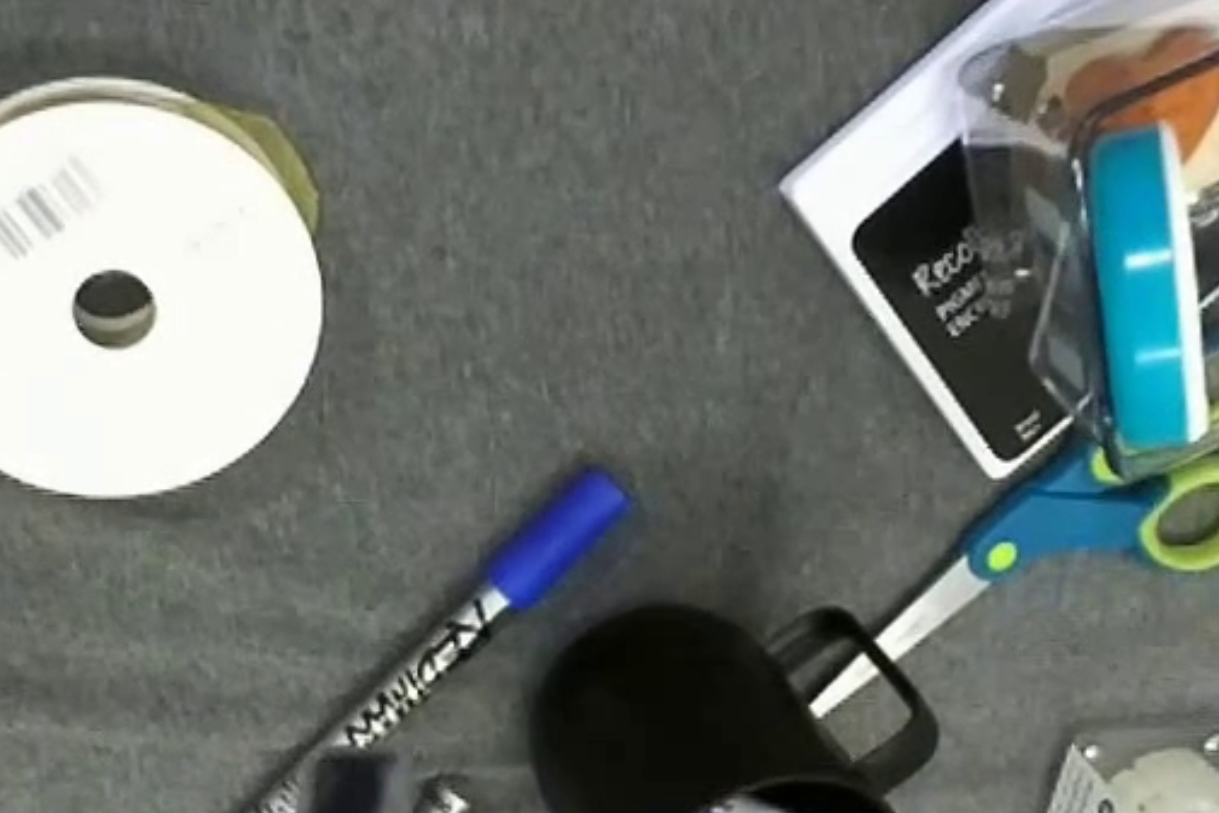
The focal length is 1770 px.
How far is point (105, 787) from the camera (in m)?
0.529
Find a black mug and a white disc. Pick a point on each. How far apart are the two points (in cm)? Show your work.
Black mug: pixel (669, 727), depth ≈ 49.2 cm
White disc: pixel (112, 389), depth ≈ 44.3 cm
Offset across the image ≈ 16.7 cm
Depth offset = 49.2 - 44.3 = 4.9 cm
Distance = √(offset across the image² + depth offset²) = √(16.7² + 4.9²) = 17.4 cm
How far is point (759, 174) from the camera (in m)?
0.489
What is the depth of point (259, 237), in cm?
43.2
